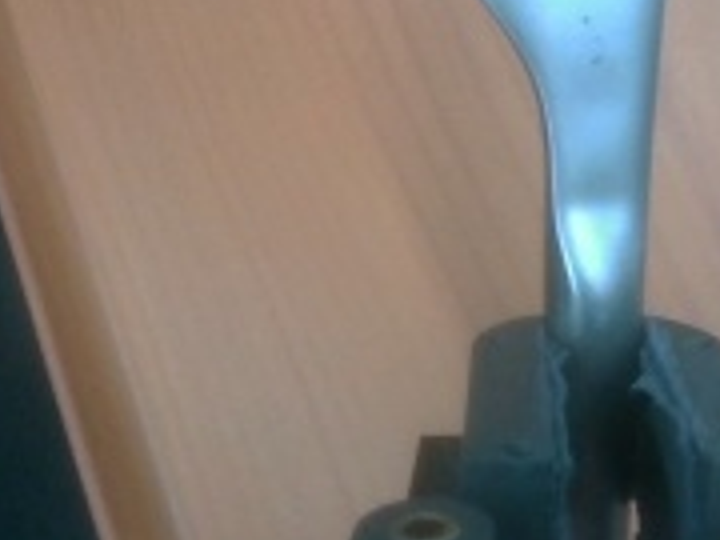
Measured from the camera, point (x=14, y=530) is 8 in away.
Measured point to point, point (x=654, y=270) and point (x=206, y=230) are 4 in apart.
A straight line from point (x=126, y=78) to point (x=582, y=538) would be 6 in long.
